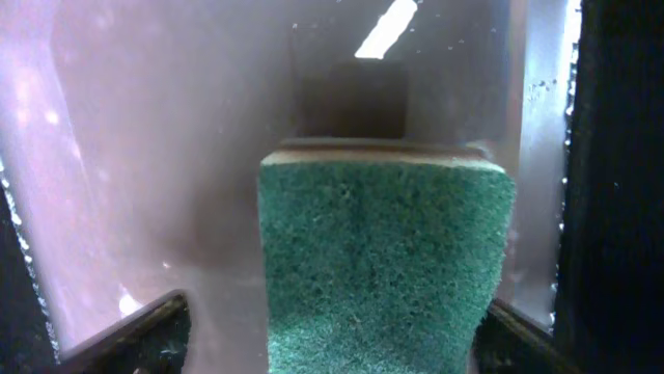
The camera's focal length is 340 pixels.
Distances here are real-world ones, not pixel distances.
distance from pixel x=478, y=271 to pixel x=448, y=180: 2.2 cm
pixel x=331, y=100 distance to camera: 9.7 cm
depth of pixel x=639, y=17: 7.5 cm
depth of pixel x=478, y=271: 7.3 cm
pixel x=608, y=230 z distance from camera: 9.1 cm
Euclidean distance pixel x=608, y=230 to pixel x=639, y=17: 5.3 cm
